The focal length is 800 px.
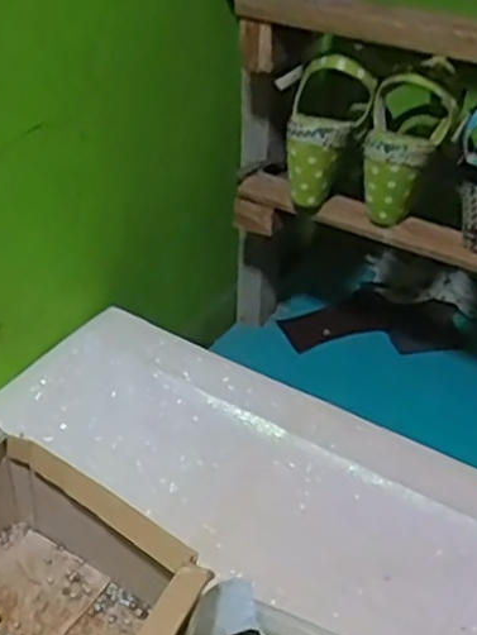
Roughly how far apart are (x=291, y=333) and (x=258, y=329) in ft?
0.152

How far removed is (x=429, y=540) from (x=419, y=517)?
0.024 m

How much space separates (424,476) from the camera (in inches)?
27.88

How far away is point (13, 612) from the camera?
590 mm

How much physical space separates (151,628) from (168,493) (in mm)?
217

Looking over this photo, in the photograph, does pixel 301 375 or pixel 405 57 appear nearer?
pixel 405 57

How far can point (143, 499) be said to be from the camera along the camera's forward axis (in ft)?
2.245

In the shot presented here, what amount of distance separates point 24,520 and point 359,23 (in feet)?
1.741

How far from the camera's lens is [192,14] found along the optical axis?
35.64 inches

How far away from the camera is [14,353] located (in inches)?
31.31

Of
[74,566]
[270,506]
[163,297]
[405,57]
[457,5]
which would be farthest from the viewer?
[163,297]

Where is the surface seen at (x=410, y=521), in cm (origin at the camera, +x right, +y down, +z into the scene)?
(14.6, 17.4, 67.5)

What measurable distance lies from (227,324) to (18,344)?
1.271 ft

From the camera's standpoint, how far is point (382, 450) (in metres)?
0.729

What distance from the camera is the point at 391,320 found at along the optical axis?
1164mm

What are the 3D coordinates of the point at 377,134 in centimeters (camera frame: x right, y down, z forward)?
(13.0, -17.0, 79.1)

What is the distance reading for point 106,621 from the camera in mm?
587

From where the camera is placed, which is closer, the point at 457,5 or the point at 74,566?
the point at 74,566

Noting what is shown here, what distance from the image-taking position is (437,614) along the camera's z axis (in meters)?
0.612

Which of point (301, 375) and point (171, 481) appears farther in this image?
point (301, 375)

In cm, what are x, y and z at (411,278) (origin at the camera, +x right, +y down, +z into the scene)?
(25.6, -5.4, 122.3)

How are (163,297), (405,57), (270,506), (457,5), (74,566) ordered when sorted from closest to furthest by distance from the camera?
(74,566)
(270,506)
(405,57)
(457,5)
(163,297)

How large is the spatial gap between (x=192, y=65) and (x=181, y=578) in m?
0.639
